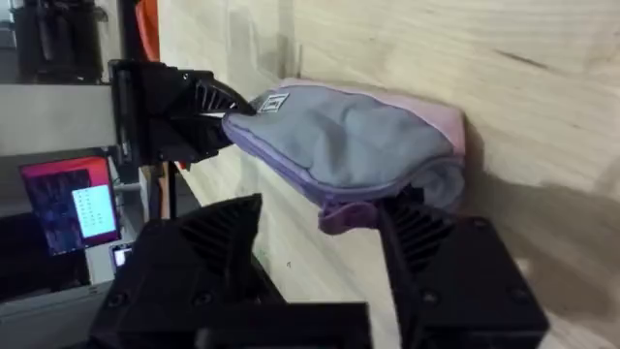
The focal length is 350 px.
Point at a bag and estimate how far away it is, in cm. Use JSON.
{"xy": [356, 144], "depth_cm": 21.8}
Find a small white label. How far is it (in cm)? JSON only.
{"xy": [274, 101], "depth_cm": 31.8}
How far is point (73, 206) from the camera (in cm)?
187.0
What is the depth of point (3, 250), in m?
2.83
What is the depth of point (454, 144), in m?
0.22
